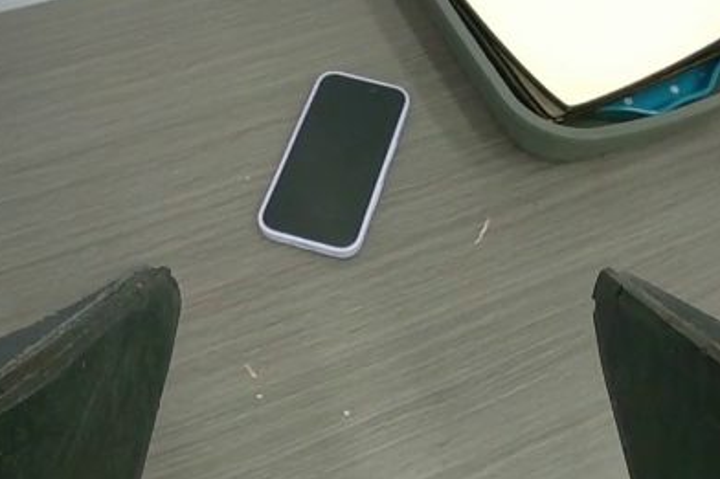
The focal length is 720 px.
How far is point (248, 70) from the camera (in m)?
0.58
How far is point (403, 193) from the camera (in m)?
0.53
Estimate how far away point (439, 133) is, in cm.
55.9
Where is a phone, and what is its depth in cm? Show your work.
Position in the image: (331, 173)
Edges: (286, 145), (383, 180)
Apparent size = sqrt((383 - 286)**2 + (180 - 145)**2) = 103 px
Real size ~ 7.7 cm
Depth = focal length * real size / apparent size = 720 * 7.7 / 103 = 53.8 cm
